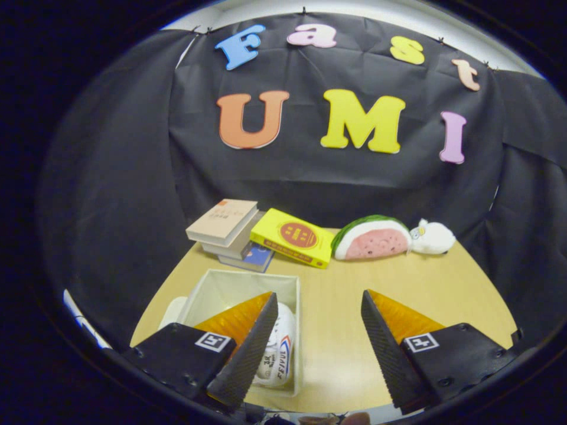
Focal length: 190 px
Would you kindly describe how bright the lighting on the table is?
Bright and clear
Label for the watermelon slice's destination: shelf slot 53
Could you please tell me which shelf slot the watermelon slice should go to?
Shelf slot 53
How far from the camera would you say the yellow book located at (293, 236) is? Reply in plain English.
The z-distance from the camera to the yellow book located at (293, 236) is 60.7 cm.
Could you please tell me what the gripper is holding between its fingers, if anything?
Nothing, it's empty
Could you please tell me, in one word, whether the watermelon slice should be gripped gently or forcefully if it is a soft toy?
Gently
Estimate the distance between the camera and the watermelon plush located at (373, 238). Reply in plain English.
From where the picture was taken, the watermelon plush located at (373, 238) is about 55.1 cm away.
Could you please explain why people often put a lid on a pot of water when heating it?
A lid traps heat, so the water boils sooner and less energy is used.
What's the camera depth reading for the spot at pixel (225, 223)? Reply in plain English.
The z-distance from the camera to the spot at pixel (225, 223) is 61.3 cm.
